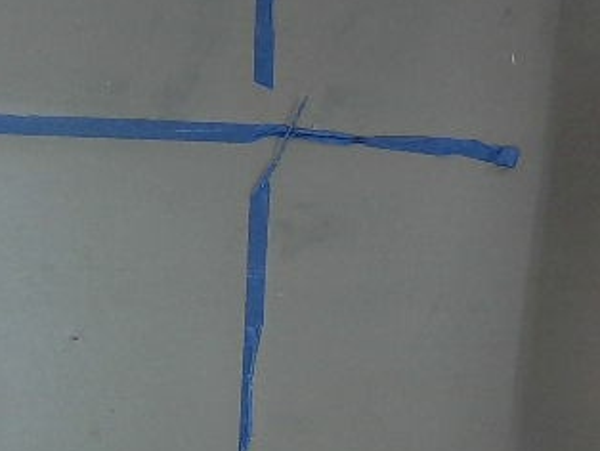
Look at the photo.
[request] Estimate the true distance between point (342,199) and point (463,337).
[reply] 10.1cm
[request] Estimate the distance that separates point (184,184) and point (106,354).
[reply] 9.8cm
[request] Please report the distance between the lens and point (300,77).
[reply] 45.1cm
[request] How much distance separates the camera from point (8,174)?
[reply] 44.3cm
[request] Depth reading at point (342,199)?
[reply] 46.2cm
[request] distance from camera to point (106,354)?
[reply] 46.1cm
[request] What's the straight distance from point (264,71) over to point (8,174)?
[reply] 13.8cm
